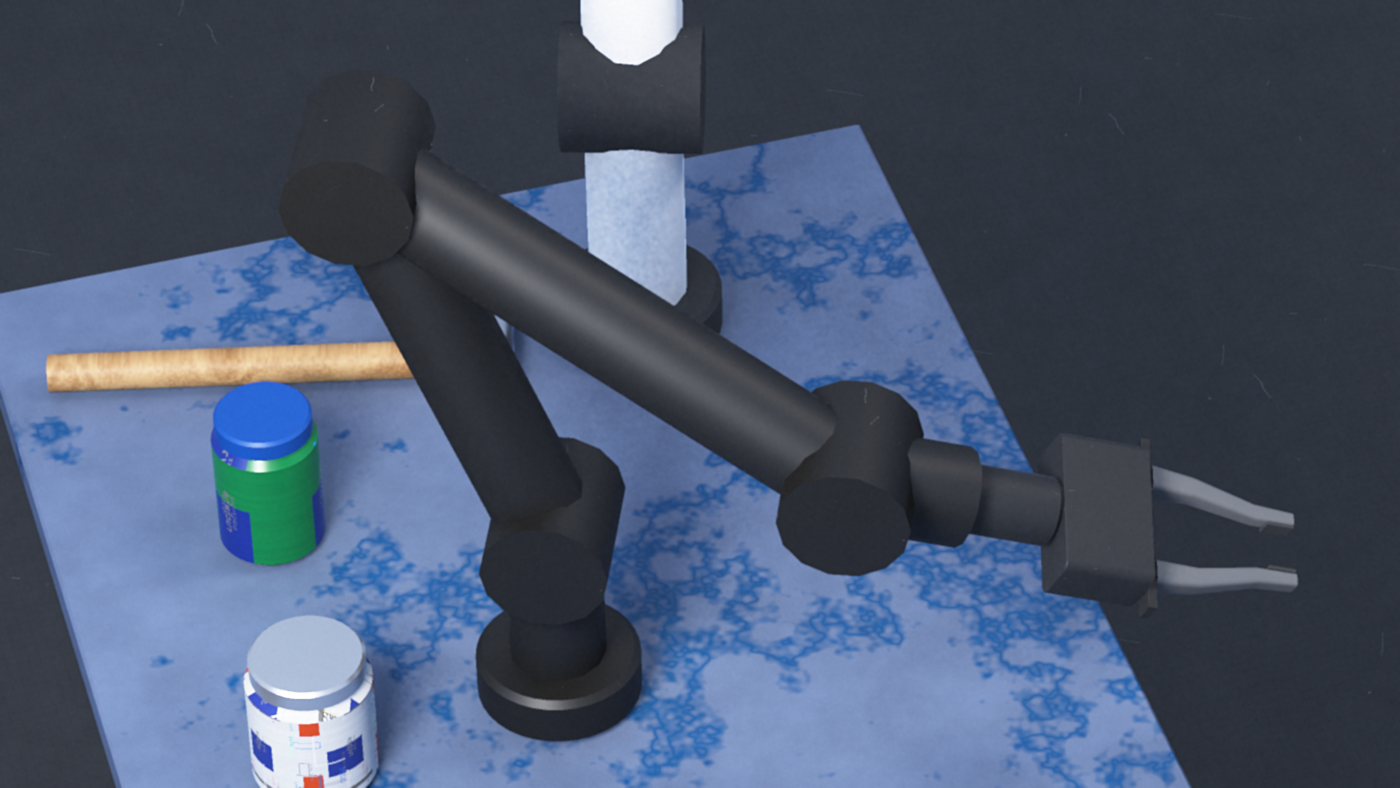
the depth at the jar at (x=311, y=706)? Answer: It's roughly 345 cm from the lens.
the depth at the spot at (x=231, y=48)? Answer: It's roughly 521 cm from the lens.
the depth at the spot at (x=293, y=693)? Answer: It's roughly 344 cm from the lens.
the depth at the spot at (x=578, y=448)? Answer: It's roughly 349 cm from the lens.
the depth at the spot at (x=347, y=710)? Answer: It's roughly 346 cm from the lens.
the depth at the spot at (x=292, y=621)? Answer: It's roughly 349 cm from the lens.
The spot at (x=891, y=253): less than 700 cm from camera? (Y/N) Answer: Y
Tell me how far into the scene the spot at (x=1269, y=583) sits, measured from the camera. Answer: The camera is 341 cm from the spot at (x=1269, y=583).
